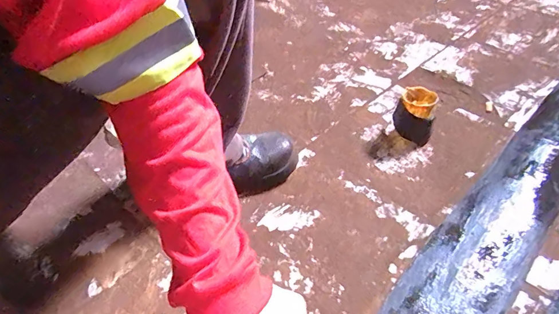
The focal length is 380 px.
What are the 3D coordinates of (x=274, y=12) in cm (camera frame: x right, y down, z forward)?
(-1.5, -43.6, 114.8)

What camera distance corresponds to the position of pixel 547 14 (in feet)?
3.634

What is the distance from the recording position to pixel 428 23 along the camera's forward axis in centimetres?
109.2

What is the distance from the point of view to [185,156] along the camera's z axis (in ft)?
0.950

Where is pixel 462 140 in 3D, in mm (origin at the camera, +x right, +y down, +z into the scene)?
(337, -30, 701)

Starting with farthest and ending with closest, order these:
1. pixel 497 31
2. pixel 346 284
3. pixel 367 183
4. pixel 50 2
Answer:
1. pixel 497 31
2. pixel 367 183
3. pixel 346 284
4. pixel 50 2

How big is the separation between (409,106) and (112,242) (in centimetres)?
51.4

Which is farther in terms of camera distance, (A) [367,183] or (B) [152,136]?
(A) [367,183]

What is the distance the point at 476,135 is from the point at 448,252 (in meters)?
0.299

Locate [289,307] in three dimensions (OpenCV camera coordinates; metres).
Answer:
(0.008, 0.123, 0.311)

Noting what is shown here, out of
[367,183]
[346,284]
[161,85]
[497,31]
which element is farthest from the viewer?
[497,31]

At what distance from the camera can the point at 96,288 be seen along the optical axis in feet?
1.613

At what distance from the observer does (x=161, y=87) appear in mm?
288

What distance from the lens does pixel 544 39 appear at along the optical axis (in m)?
0.995

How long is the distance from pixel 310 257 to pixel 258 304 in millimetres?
240

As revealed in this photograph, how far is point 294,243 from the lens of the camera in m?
0.538

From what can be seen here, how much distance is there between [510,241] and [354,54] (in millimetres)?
573

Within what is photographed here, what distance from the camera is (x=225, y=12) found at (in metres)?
0.384

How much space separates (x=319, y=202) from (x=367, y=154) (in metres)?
0.146

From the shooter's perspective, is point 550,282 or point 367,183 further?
point 367,183

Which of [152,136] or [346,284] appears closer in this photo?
[152,136]

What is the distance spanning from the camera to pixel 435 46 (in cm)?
98.0

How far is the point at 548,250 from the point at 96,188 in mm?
689
